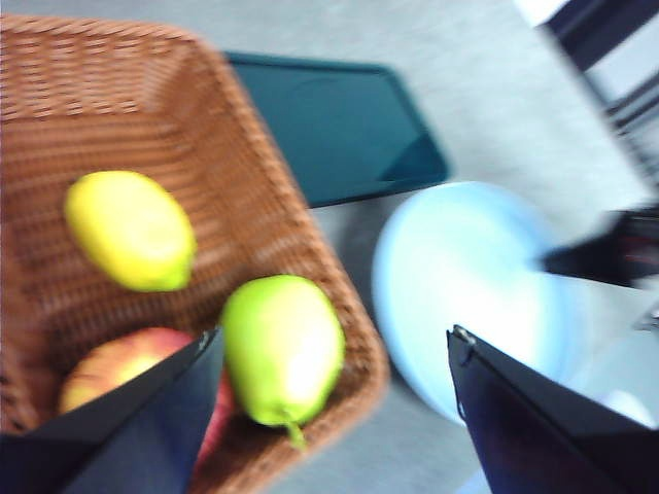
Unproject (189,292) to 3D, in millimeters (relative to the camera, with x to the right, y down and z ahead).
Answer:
(-97, 30, 310)

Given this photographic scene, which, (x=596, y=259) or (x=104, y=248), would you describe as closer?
(x=104, y=248)

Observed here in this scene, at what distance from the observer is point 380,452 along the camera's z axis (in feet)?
1.131

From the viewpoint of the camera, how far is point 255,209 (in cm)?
33.0

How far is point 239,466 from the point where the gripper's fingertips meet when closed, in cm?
14.0

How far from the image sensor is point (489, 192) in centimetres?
49.7

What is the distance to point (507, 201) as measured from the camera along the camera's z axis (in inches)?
19.78

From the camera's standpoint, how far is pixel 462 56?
0.702 meters

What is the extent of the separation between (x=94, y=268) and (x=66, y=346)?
0.050m

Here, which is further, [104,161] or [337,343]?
[104,161]

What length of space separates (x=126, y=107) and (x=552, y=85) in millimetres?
753

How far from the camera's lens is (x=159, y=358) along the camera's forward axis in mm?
214

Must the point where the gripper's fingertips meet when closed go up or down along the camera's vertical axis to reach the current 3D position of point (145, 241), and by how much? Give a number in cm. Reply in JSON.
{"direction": "up", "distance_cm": 3.0}

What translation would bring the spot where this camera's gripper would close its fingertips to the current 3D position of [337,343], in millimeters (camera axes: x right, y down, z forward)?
(0, 29, 141)

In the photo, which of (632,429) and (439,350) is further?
(439,350)

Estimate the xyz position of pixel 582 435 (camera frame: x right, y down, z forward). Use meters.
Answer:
(0.040, 0.031, 0.077)

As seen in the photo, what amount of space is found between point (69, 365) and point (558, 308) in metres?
0.439

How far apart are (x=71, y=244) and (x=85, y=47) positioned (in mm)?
128

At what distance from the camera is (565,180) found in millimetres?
696

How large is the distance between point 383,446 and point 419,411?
48mm

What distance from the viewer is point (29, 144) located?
0.977 feet

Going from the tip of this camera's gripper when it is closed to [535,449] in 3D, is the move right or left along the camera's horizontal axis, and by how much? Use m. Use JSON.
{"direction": "right", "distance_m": 0.037}

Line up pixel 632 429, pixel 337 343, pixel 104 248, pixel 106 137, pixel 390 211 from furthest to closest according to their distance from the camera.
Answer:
pixel 390 211 → pixel 106 137 → pixel 337 343 → pixel 104 248 → pixel 632 429

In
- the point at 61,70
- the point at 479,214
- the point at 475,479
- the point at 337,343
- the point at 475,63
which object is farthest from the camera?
the point at 475,63

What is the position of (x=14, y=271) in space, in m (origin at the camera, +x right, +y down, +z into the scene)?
(-0.174, 0.013, 0.253)

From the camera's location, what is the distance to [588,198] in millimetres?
711

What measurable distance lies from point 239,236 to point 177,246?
3.00 inches
